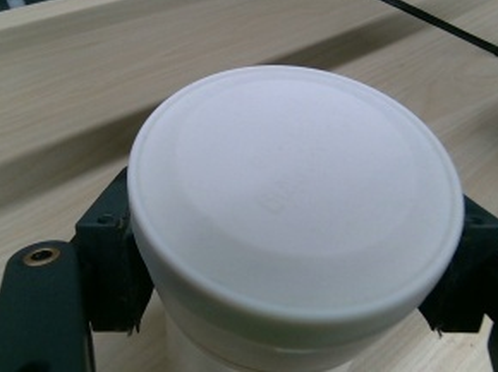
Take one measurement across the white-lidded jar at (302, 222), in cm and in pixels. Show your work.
Actual size ≈ 6.6 cm
Opposite edges: (240, 68), (355, 351)
Apparent size = sqrt((355 - 240)^2 + (351 - 68)^2) = 305 px
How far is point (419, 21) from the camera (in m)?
0.40
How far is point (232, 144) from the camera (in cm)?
7.6
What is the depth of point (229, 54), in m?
0.34
